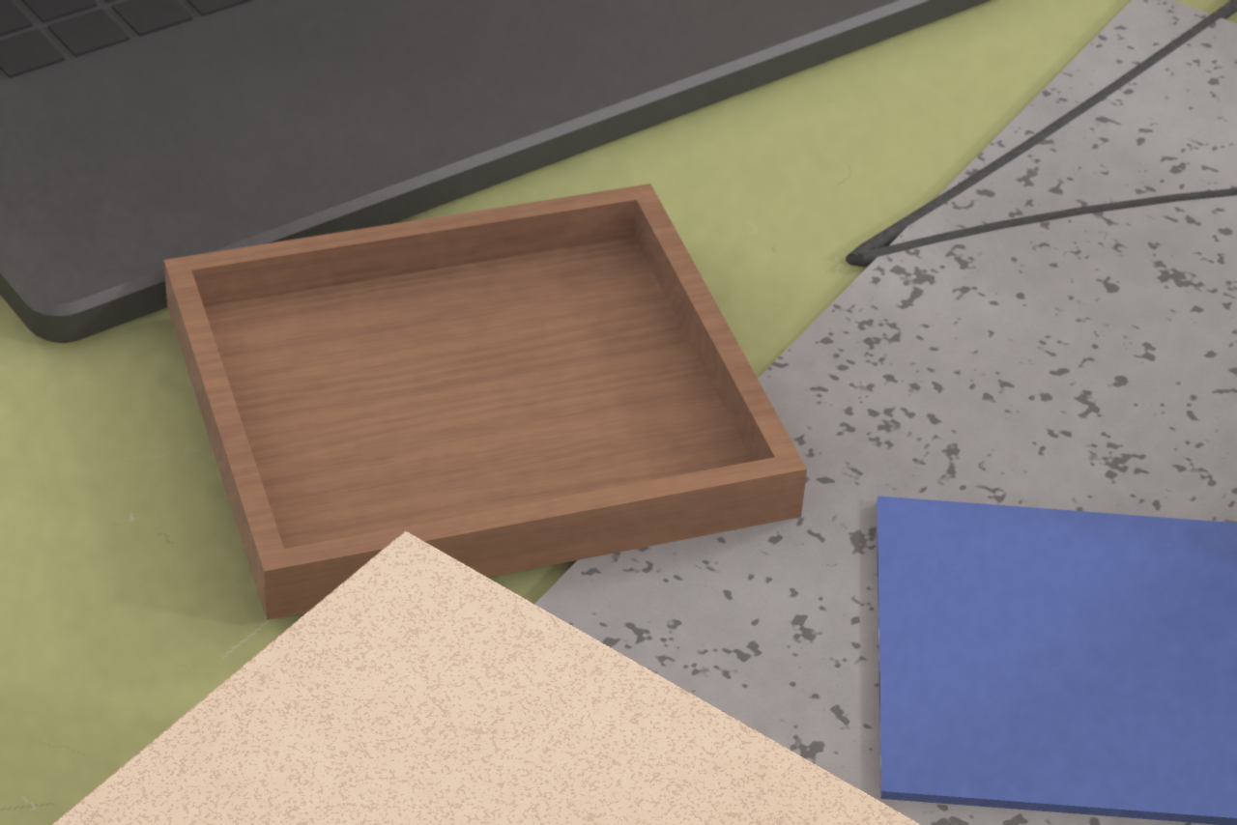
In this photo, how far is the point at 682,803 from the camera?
47.7 cm

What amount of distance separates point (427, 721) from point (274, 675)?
0.03 metres

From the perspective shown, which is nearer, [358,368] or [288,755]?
[288,755]

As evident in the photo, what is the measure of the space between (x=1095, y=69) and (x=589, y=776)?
0.35 m

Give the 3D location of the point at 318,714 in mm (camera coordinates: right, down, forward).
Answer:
(-53, 53, 489)

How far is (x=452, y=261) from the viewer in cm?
68.0

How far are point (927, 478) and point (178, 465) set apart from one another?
0.17m

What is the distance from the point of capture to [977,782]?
56.3 cm

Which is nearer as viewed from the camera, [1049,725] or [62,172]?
[1049,725]

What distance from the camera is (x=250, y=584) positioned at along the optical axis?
604mm

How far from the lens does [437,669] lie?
498mm

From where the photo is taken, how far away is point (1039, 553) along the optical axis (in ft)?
2.02

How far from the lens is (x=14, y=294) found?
66.1 cm

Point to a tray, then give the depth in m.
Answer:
(475, 392), 0.646 m

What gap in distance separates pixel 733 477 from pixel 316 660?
14.1cm

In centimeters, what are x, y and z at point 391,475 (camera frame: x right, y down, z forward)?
(-5.1, 1.4, 62.3)

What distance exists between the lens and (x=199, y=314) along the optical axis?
64.5 cm

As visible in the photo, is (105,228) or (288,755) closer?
(288,755)
